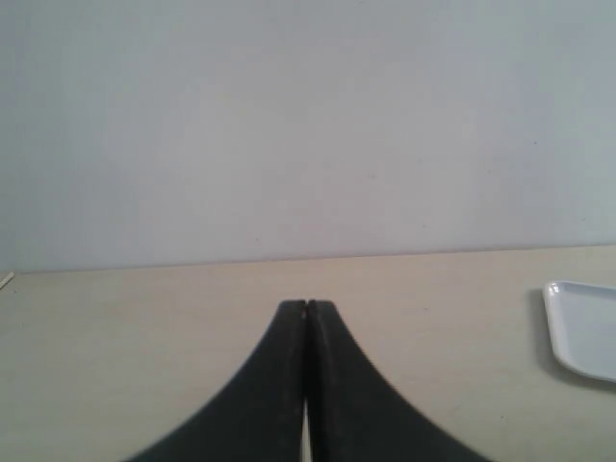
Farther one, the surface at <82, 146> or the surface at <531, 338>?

The surface at <82, 146> lies farther out.

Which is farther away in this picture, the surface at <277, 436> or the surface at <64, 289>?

The surface at <64, 289> is the more distant one.

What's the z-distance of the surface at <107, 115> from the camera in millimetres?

Approximately 593 mm.

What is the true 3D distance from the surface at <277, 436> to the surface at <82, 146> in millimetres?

approx 622 mm

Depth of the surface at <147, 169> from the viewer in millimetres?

Estimated at 626 mm.

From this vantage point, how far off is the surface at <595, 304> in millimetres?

Depth: 568 mm.

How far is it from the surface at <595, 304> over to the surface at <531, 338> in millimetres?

122 mm

